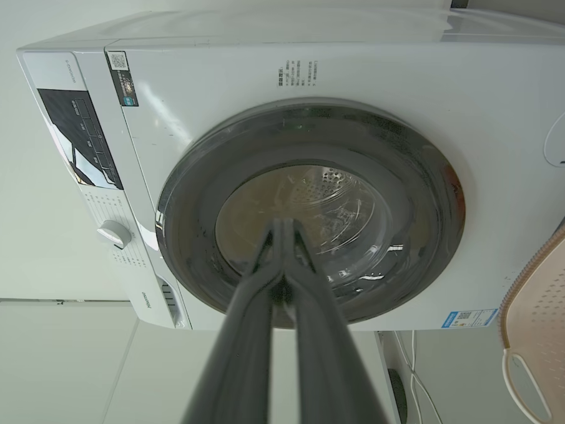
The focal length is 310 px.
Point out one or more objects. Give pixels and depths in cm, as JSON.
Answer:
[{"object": "door", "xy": [413, 177], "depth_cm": 42.5}]

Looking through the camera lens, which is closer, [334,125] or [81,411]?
[334,125]

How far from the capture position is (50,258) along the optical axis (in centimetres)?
152.6

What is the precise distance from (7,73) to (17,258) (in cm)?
101.3

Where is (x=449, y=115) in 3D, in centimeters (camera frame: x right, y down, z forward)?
(21.9, -12.7, 40.2)

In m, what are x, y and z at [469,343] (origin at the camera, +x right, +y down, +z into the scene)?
(0.517, 0.366, 0.847)

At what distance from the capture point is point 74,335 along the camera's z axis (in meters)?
1.622

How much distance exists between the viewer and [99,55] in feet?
1.157

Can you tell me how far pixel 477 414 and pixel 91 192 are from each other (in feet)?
3.478

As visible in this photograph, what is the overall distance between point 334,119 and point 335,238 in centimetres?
29.8

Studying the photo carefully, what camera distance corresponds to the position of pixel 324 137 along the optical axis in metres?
0.382

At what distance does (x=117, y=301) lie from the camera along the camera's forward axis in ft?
5.722

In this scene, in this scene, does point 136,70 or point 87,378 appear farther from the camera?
point 87,378

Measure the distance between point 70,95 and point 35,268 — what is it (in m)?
1.650

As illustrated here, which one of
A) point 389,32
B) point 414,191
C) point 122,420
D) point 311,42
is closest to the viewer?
point 311,42

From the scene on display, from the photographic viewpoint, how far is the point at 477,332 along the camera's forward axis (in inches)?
31.70

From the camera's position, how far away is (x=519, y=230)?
1.751 feet

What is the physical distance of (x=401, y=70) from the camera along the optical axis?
14.49 inches
